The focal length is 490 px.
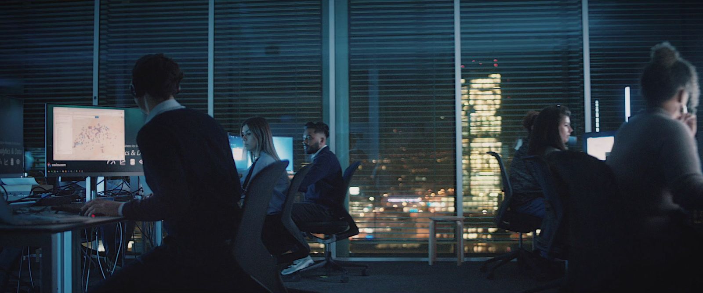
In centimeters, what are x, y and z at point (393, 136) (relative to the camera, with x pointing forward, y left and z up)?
(508, -44, 11)

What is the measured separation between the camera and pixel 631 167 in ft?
5.56

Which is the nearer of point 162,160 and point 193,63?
point 162,160

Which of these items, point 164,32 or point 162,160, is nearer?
point 162,160

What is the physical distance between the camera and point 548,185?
9.41 ft

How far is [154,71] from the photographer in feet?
5.84

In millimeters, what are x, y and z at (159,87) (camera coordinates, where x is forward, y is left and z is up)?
(1778, 702, 215)

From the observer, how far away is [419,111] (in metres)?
5.09

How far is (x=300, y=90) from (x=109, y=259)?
2.40 m

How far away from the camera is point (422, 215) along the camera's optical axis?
5035mm

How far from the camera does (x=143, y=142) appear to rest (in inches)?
63.8

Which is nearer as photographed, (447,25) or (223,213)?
(223,213)

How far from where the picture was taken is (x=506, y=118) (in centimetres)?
503

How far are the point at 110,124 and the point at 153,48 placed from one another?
109 inches

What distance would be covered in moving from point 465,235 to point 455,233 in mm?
165

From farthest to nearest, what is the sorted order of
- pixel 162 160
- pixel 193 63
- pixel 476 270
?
pixel 193 63, pixel 476 270, pixel 162 160

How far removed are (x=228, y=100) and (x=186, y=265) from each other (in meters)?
3.76

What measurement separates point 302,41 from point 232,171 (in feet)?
11.8

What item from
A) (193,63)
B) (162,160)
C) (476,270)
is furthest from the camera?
(193,63)

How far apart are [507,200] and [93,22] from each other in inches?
182

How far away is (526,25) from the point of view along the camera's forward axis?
16.7 feet

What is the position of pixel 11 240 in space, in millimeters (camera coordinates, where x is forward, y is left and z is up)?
(1746, 1221, -339)

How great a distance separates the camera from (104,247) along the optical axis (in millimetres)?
3979
